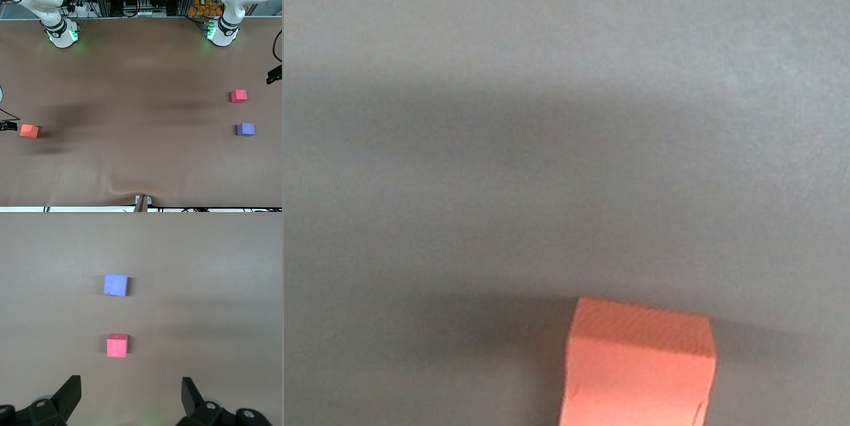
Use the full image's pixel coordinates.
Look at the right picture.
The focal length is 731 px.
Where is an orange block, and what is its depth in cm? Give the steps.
Pixel: (632, 402)
Endpoints: (564, 390), (705, 412)
Apparent size = sqrt((705 - 564)^2 + (412 - 390)^2) = 143 px
Real size: about 5.6 cm
Distance from the camera = focal length * real size / apparent size = 731 * 5.6 / 143 = 28.6 cm
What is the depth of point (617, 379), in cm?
28.5
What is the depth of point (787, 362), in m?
0.339
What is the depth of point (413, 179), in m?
0.316
